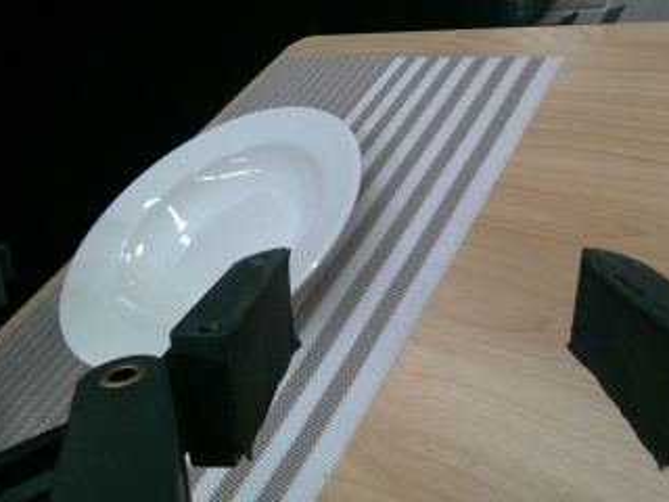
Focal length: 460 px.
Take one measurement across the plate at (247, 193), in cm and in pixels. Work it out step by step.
Actual size ≈ 20.5 cm
Edge pixels: (61, 300), (360, 160)
Size in pixels = √((360 − 61)² + (300 − 160)²) = 330 px
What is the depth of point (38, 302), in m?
0.356
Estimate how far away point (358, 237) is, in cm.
28.0
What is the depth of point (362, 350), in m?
0.230
